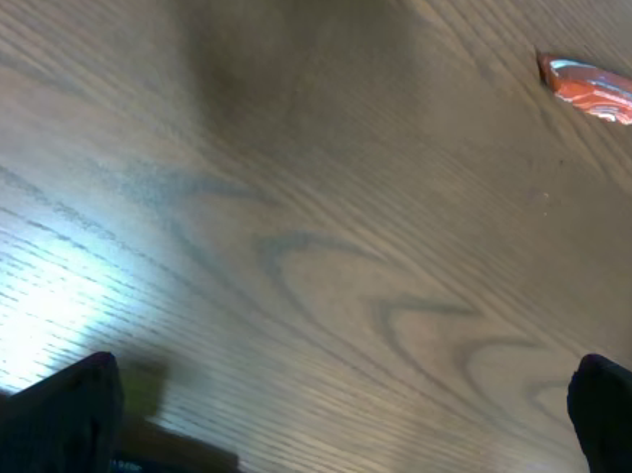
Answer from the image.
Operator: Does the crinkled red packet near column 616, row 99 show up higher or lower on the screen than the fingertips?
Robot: Higher.
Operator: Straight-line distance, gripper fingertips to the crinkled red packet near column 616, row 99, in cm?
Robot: 44.8 centimetres.
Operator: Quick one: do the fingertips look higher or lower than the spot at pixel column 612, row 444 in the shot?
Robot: Higher.
